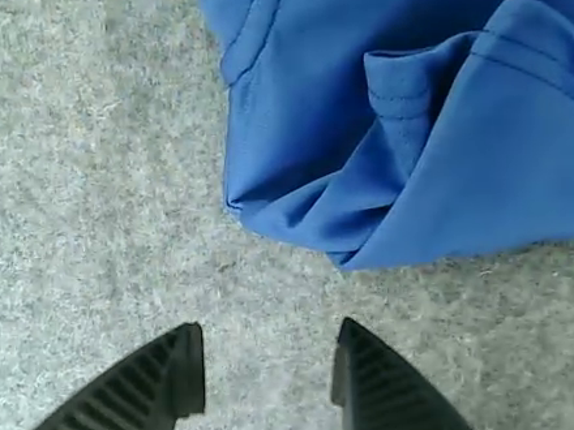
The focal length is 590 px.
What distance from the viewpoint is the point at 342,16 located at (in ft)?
0.55

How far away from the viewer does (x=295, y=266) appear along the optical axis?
0.22 meters

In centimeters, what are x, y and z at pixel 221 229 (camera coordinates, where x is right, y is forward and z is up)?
(-2.4, 21.3, -0.5)

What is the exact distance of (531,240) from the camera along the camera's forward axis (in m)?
0.19

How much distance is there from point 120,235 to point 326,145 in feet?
0.27

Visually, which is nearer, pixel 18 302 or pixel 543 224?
pixel 543 224

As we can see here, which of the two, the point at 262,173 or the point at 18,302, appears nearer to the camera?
the point at 262,173

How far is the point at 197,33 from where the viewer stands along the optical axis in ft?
0.64

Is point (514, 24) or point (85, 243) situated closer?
point (514, 24)

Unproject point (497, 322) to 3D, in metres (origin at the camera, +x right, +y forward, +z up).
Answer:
(0.081, 0.232, -0.041)

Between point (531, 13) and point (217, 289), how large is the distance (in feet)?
0.44

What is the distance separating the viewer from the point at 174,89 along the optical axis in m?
0.20

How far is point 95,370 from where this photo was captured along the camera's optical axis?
0.736 ft

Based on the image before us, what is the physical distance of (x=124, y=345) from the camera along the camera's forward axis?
22.2 cm

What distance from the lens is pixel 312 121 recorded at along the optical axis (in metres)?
0.18

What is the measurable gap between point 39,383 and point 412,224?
15.7cm

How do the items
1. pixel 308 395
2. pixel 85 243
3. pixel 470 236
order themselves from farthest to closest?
1. pixel 308 395
2. pixel 85 243
3. pixel 470 236

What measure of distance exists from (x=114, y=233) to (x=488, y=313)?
0.14 meters

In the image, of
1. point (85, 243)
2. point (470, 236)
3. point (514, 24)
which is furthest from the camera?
point (85, 243)

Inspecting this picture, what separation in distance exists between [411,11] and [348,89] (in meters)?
0.03

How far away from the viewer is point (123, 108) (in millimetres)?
196

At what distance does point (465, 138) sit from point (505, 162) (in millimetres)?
17

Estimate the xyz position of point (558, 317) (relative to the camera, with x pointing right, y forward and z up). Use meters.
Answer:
(0.104, 0.234, -0.039)
